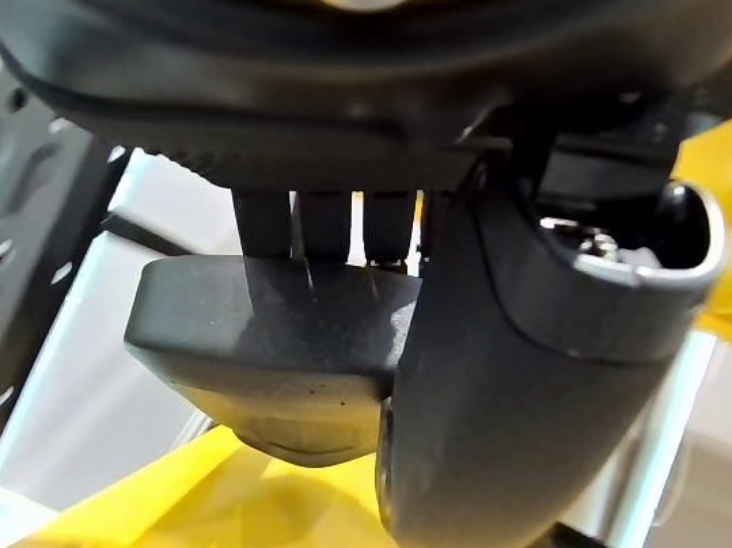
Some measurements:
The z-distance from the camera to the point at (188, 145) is 2.5 inches.
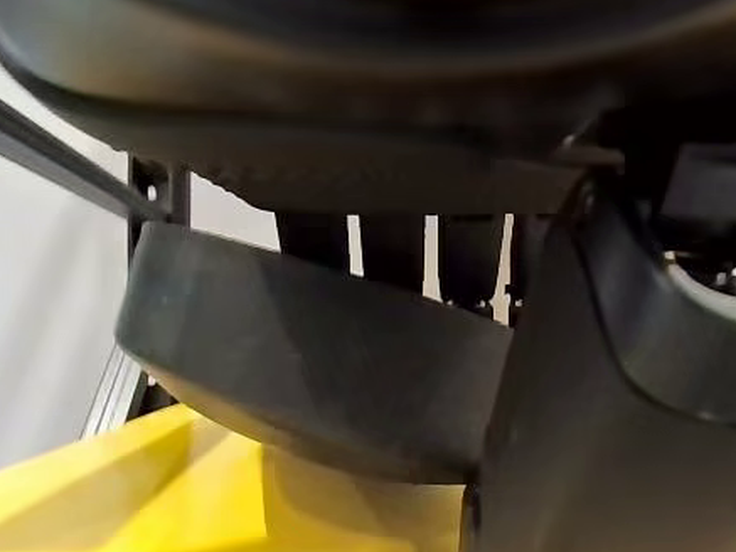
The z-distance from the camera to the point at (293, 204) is 3.4 inches.
